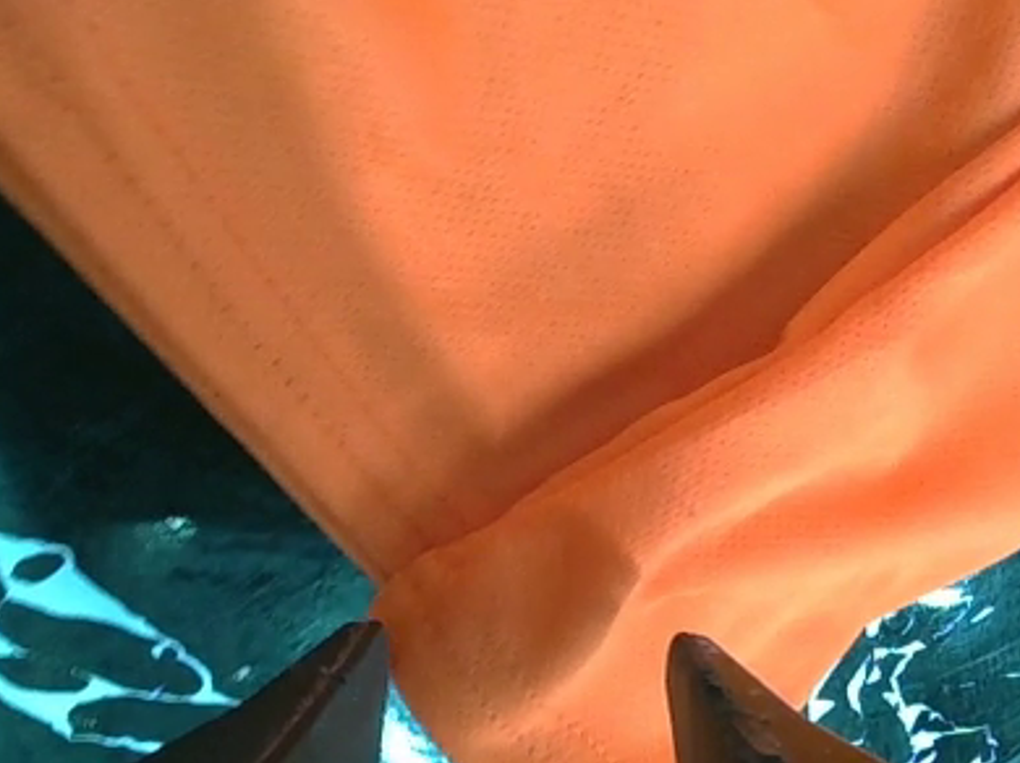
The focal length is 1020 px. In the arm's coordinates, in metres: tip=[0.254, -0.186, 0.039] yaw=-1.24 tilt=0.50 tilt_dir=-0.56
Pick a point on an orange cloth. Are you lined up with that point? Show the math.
Orange cloth: pixel (707, 257)
Spot straight below the gripper: (526, 653)
Gap right in the picture ~ 0.036 m
Gap up in the picture ~ 0.049 m
Picture right, in the arm's axes = (cos(yaw), sin(yaw)) = (cos(-1.24), sin(-1.24)) = (0.325, -0.946)
Picture up, in the arm's axes = (-sin(yaw), cos(yaw)) = (0.946, 0.325)
Move = gap right * picture right + gap up * picture up = 0.036 * (0.325, -0.946) + 0.049 * (0.946, 0.325) = (0.058, -0.018) m
Target = tip + move = (0.254, -0.186) + (0.058, -0.018) = (0.312, -0.204) m
Distance to move = sqrt(0.058**2 + (-0.018)**2) = 0.061 m
Lined up (within 0.02 m)? 0.061 >= 0.02, so no
